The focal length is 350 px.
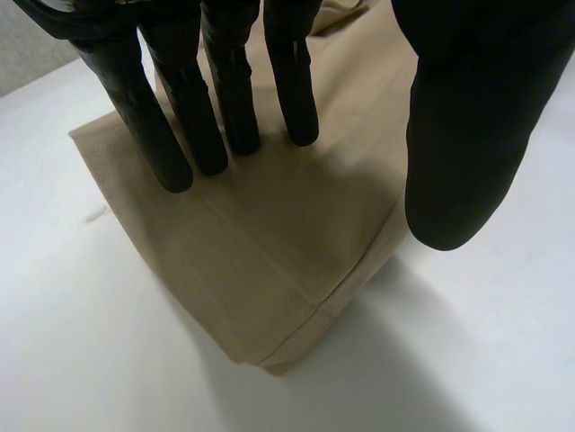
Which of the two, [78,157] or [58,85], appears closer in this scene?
[78,157]

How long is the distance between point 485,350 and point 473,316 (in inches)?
0.61

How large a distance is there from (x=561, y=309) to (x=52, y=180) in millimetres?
378

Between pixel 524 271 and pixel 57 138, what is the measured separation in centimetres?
44.0

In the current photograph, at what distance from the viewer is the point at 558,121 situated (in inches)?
8.84

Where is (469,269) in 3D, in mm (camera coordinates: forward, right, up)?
(176, 91, -25)

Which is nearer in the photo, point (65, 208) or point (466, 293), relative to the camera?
point (466, 293)

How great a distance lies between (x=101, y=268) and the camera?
0.22 meters

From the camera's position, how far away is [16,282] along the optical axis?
9.07 inches

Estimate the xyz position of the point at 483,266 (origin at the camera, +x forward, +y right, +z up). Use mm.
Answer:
(176, 98, -24)

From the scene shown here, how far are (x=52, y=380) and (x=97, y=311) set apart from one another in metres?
0.04

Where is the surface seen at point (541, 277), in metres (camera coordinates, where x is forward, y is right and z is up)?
(0.169, 0.122, -0.028)

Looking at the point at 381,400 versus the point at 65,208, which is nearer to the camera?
the point at 381,400

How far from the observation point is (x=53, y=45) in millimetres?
643

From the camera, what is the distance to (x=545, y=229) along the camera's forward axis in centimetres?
18.3

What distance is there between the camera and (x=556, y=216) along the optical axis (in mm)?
186

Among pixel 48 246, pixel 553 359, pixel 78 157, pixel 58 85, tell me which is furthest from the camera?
pixel 58 85

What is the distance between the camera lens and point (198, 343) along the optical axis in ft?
0.58

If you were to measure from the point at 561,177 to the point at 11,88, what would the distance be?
0.83 m

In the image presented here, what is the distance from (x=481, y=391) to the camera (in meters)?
0.14

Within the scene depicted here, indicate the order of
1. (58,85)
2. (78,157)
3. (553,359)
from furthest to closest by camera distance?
1. (58,85)
2. (78,157)
3. (553,359)

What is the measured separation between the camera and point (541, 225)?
0.18 m

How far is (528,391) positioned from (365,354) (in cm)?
6.6
